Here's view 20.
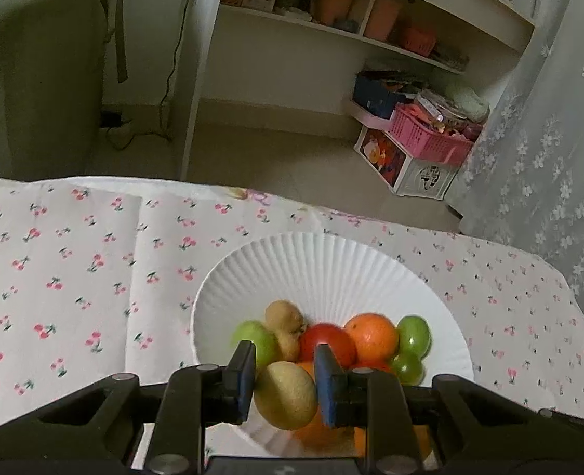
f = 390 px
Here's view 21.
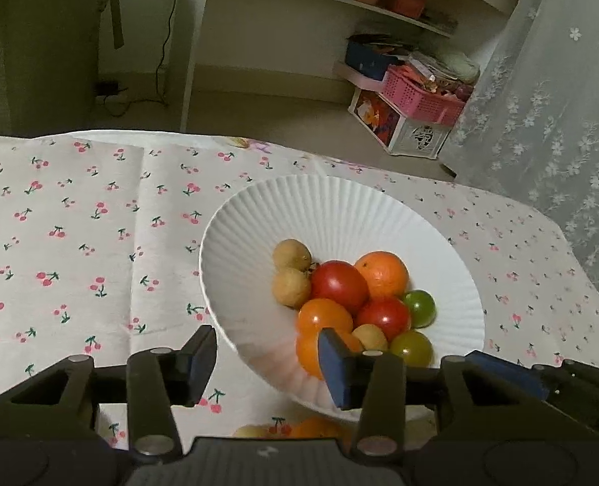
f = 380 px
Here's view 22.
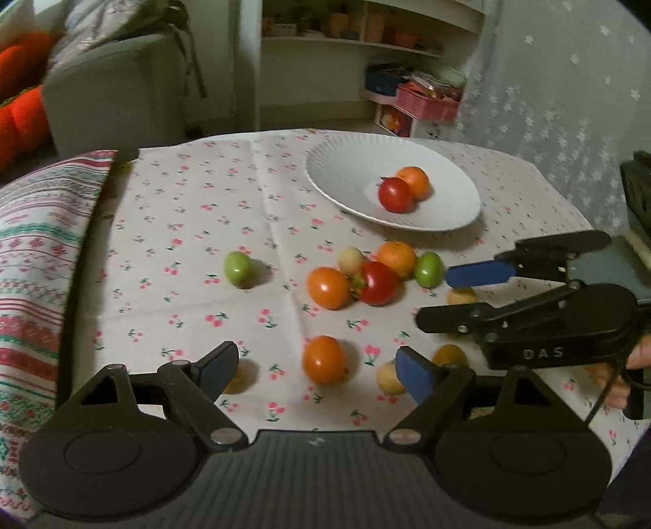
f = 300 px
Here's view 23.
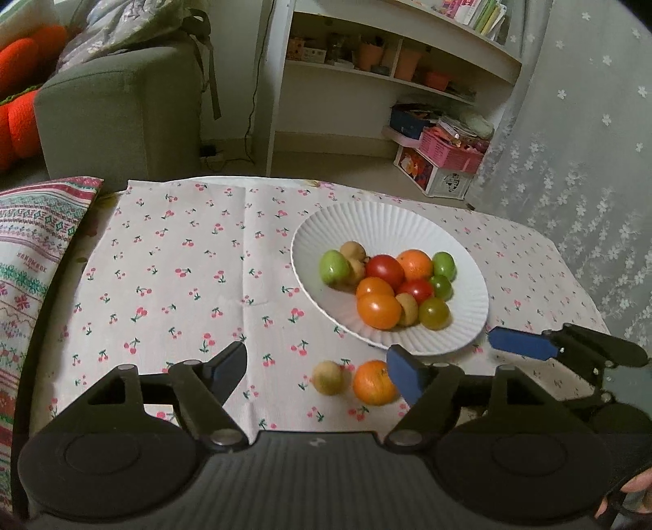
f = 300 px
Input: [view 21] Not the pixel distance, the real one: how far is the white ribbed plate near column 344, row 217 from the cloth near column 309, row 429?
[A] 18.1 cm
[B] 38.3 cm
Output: [A] 18.1 cm
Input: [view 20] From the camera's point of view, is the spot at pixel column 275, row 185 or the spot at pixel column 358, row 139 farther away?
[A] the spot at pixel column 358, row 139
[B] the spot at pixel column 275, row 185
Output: [A] the spot at pixel column 358, row 139
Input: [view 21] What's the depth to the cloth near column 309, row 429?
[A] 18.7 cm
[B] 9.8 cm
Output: [A] 18.7 cm
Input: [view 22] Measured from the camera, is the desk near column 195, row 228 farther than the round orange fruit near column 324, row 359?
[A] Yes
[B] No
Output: [A] Yes
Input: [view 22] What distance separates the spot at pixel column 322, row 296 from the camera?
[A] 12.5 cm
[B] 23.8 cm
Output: [B] 23.8 cm
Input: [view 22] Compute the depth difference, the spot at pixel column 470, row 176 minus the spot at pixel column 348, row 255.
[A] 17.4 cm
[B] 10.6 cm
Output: [A] 17.4 cm
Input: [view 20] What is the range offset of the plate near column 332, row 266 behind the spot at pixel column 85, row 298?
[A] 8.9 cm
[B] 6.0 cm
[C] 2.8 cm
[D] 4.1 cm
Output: [B] 6.0 cm
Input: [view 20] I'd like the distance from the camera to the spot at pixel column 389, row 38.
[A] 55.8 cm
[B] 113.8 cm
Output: [B] 113.8 cm
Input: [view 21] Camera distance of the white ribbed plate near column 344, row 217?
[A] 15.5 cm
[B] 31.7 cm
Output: [B] 31.7 cm
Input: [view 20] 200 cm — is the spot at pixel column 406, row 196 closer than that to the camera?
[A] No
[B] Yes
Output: [B] Yes
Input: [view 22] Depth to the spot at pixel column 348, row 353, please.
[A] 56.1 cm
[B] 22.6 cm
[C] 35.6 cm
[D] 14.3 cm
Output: [B] 22.6 cm
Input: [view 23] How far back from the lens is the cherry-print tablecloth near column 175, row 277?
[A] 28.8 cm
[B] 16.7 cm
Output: [A] 28.8 cm
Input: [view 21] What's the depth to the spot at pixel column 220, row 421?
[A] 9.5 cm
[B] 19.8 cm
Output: [B] 19.8 cm
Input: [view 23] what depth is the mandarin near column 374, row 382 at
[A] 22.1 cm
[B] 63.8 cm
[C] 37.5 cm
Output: [A] 22.1 cm
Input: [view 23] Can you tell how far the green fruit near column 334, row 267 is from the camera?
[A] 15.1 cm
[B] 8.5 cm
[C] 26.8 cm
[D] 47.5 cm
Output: [C] 26.8 cm
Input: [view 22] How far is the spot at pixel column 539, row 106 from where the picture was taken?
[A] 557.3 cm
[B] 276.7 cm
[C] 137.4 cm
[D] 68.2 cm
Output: [D] 68.2 cm
